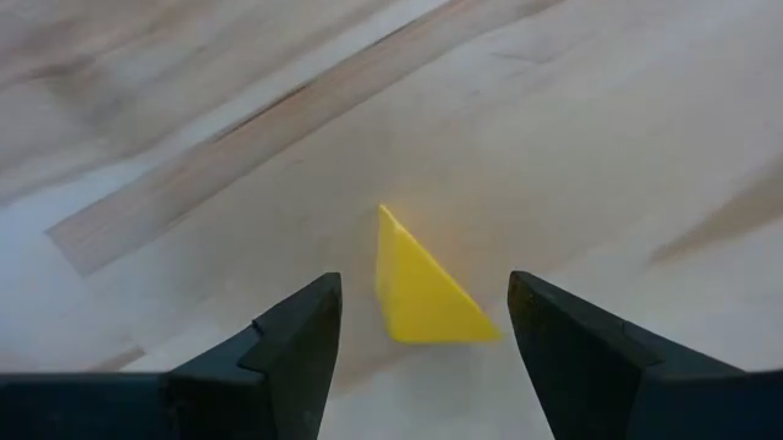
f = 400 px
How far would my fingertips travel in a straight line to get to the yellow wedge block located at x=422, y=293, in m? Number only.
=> 0.012
